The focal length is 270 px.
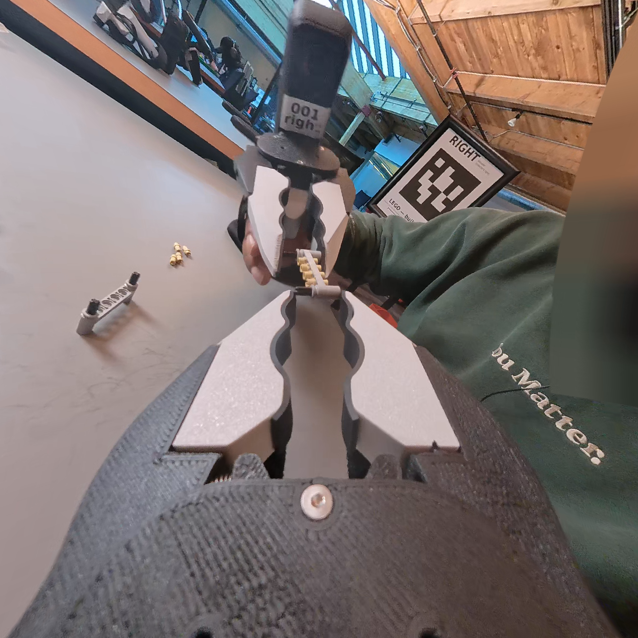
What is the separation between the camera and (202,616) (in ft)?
0.124

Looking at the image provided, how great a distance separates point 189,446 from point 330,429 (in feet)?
0.612

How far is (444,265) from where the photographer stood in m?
0.393

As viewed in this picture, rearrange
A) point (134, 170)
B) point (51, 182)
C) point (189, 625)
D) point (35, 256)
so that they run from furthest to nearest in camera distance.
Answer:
point (134, 170)
point (51, 182)
point (35, 256)
point (189, 625)

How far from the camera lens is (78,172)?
10.25 inches

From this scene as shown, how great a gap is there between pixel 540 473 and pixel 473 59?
5887mm

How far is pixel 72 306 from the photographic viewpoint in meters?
0.162

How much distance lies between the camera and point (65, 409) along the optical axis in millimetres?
126

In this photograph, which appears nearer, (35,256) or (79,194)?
(35,256)

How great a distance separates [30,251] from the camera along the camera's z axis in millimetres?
170

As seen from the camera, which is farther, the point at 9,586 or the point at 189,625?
the point at 9,586

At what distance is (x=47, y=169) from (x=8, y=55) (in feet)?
0.891

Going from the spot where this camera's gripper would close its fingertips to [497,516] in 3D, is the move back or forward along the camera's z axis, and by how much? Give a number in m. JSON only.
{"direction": "back", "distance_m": 0.101}

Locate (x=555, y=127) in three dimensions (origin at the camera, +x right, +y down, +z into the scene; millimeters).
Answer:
(3356, -2720, 3800)

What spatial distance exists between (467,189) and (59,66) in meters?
0.854

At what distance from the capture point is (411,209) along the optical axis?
2.565 feet

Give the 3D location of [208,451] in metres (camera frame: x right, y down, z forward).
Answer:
(-0.026, 0.031, 0.063)

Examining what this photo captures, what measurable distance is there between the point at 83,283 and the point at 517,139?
20.405 ft

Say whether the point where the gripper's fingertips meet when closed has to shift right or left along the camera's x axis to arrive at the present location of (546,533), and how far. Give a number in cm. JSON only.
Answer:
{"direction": "right", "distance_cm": 4.2}

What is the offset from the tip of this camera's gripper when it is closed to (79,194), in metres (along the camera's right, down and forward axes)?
(-0.214, -0.098, 0.087)

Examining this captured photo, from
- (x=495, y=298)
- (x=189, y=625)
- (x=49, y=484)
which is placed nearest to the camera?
(x=189, y=625)

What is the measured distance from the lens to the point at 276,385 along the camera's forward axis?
0.079 meters

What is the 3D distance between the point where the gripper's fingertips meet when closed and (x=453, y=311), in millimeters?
247

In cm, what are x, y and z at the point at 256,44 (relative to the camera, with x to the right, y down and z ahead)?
(-105.4, -459.6, 447.9)

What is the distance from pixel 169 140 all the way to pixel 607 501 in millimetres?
758

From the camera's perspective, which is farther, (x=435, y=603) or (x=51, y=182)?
(x=51, y=182)

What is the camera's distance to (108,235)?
0.226 meters
